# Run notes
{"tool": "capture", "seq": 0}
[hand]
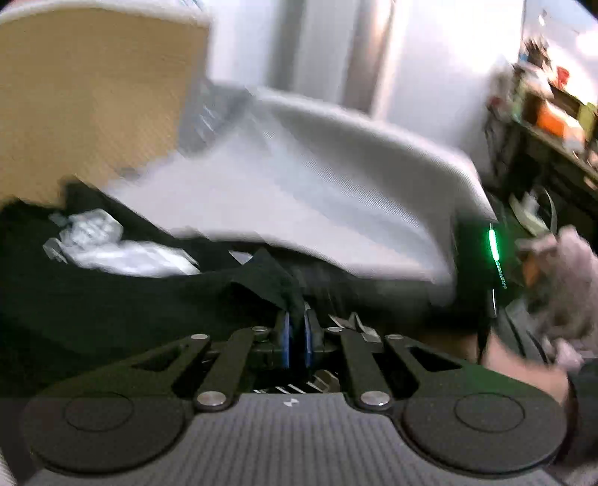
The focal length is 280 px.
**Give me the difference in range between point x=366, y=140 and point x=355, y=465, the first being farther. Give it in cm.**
42.4

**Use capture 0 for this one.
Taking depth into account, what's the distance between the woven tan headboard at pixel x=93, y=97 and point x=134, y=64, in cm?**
9.5

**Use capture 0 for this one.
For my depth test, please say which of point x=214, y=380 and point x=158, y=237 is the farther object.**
point x=158, y=237

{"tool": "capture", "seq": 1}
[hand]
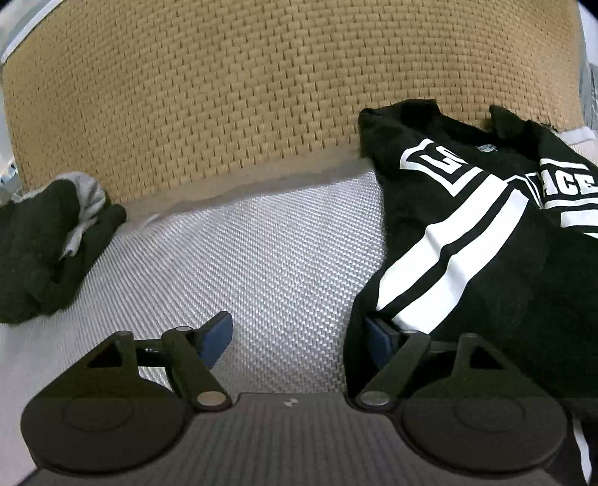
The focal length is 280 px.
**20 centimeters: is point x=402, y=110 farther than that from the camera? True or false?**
true

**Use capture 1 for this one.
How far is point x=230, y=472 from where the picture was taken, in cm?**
3.7

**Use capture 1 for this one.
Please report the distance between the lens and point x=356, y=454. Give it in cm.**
4.1

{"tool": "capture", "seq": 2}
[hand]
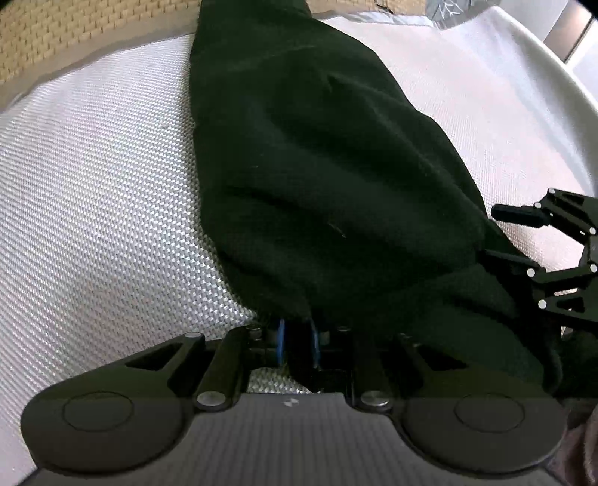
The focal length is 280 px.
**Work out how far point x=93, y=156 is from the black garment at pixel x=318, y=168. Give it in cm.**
14.3

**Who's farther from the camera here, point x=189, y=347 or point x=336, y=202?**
point x=336, y=202

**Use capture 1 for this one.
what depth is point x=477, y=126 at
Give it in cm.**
29.6

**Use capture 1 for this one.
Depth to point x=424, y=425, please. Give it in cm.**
4.6

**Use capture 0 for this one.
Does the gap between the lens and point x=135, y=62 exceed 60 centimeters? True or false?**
false

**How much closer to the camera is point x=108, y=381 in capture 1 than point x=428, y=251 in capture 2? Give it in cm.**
9.2

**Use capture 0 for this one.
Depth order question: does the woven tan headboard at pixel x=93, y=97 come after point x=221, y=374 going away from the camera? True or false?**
true

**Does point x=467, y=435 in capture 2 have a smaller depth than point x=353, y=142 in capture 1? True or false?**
true

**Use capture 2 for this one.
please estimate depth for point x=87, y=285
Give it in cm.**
11.3

